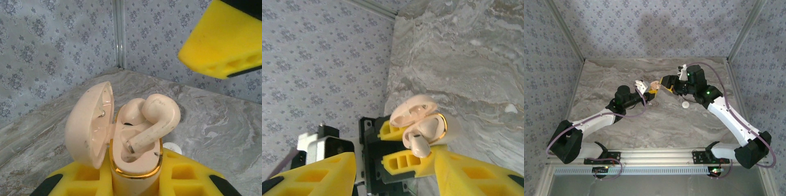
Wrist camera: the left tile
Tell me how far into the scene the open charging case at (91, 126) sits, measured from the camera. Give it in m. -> About 0.061 m.
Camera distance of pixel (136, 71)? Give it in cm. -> Pixel (136, 71) sits about 84.7 cm away.
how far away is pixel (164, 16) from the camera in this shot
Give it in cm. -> Roughly 64.4 cm from the viewpoint.
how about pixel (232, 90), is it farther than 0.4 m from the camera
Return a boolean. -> True
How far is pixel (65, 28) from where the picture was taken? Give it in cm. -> That's 55.2 cm.
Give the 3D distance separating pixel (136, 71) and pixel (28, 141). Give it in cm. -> Just about 58.5 cm.
